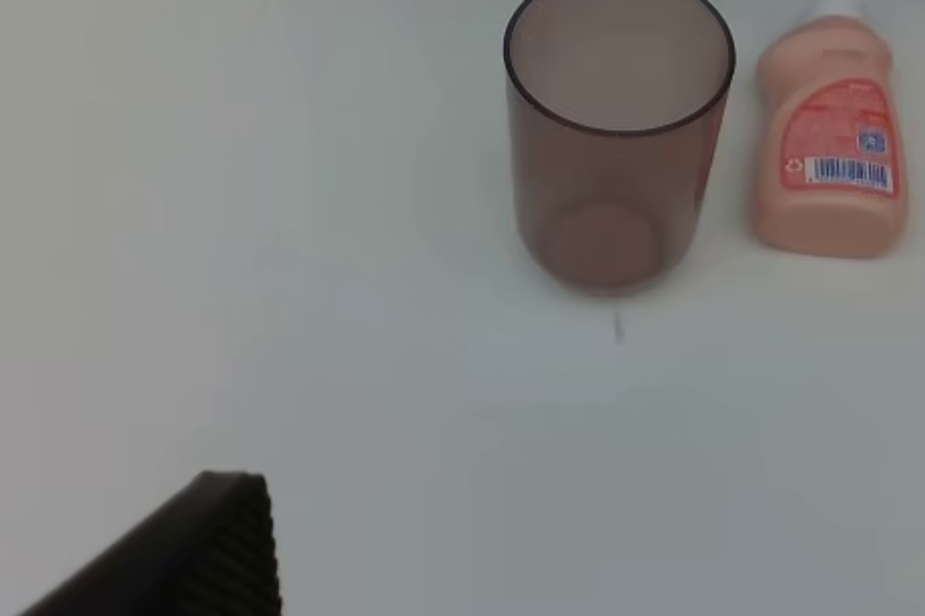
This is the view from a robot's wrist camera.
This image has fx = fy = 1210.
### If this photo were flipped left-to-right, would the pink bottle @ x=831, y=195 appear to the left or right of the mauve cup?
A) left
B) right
A

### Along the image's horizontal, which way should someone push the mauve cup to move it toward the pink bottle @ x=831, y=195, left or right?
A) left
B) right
B

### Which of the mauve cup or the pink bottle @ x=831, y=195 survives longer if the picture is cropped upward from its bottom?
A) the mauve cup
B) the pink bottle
A

